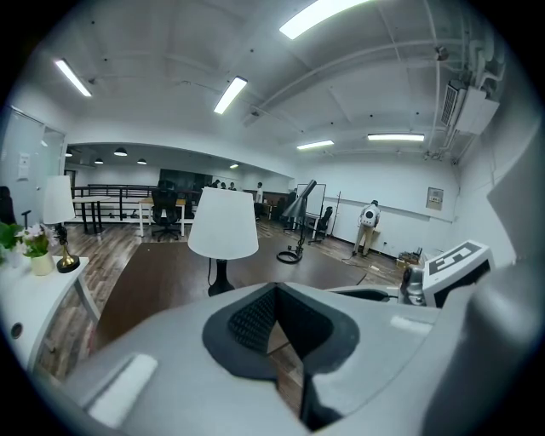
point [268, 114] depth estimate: 8 feet
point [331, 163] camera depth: 13 feet
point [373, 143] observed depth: 9 feet
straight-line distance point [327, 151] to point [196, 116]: 13 feet
